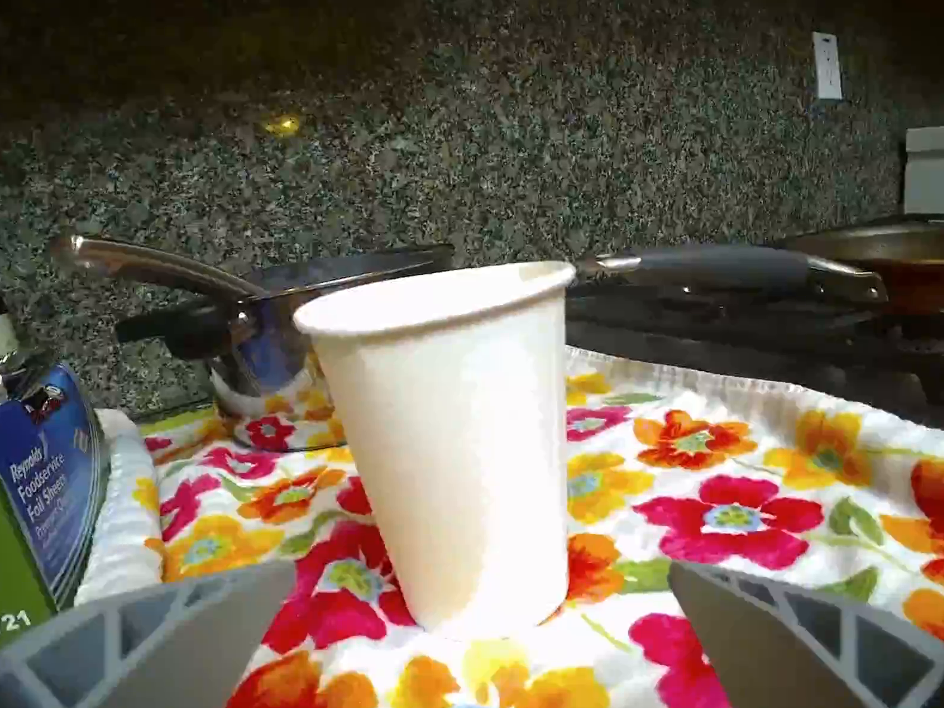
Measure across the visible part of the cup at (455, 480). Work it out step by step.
Physical size ≈ 12.4 cm
Endpoints: (432, 274), (474, 635)
Apparent size = sqrt((474 - 432)^2 + (635 - 274)^2) = 363 px
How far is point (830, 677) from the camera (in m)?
0.067
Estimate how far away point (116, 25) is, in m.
0.462
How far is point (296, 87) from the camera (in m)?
0.548
